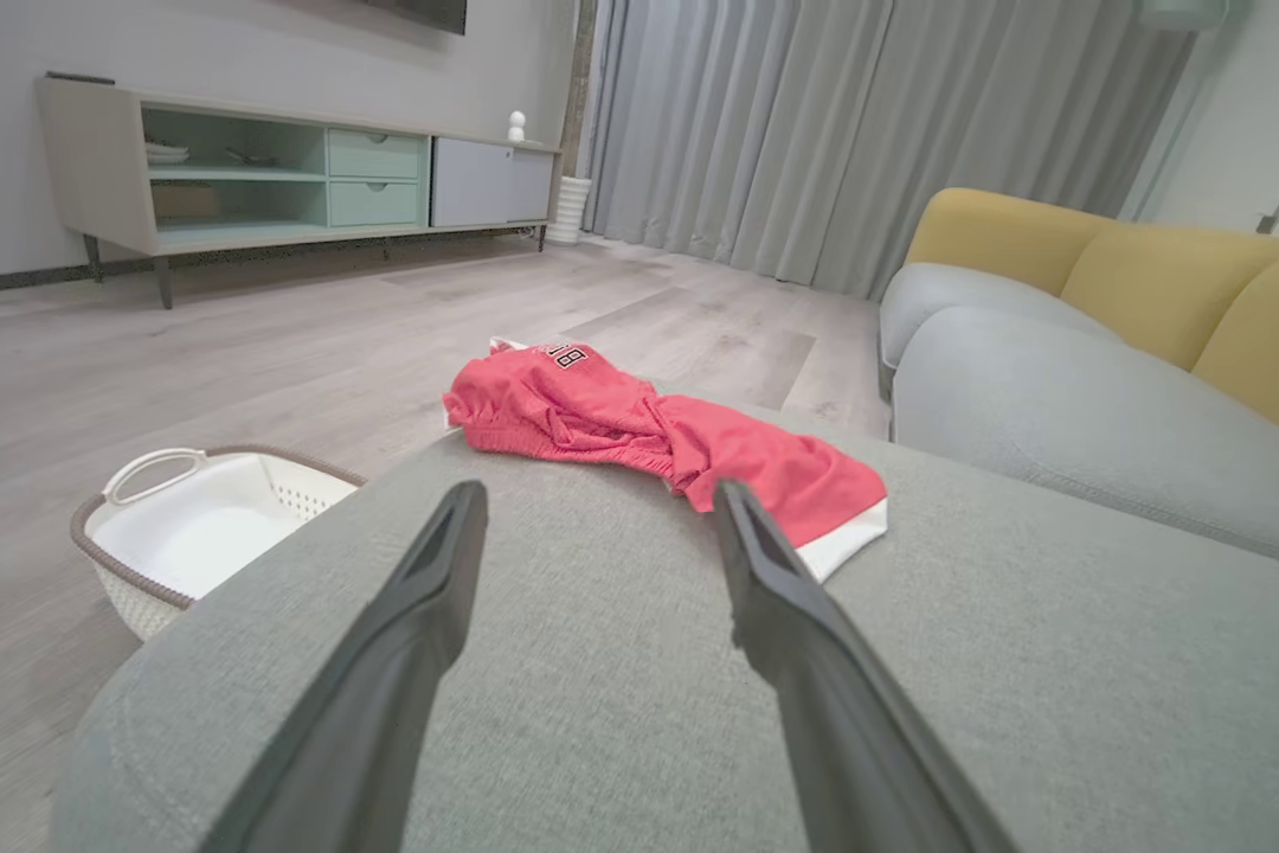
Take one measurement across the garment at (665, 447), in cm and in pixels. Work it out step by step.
True size ≈ 28.0 cm
Endpoints: (462, 370), (884, 531)
Apparent size = √((884 - 462)² + (531 - 370)²) = 452 px
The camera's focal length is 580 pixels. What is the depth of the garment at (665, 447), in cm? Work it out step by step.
Distance from the camera = focal length · true size / apparent size = 580 · 28.0 / 452 = 35.9 cm
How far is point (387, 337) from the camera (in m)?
1.55
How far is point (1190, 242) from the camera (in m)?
1.52
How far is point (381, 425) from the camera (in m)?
1.12
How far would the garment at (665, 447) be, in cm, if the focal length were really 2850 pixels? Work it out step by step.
Distance from the camera = focal length · true size / apparent size = 2850 · 28.0 / 452 = 176.5 cm
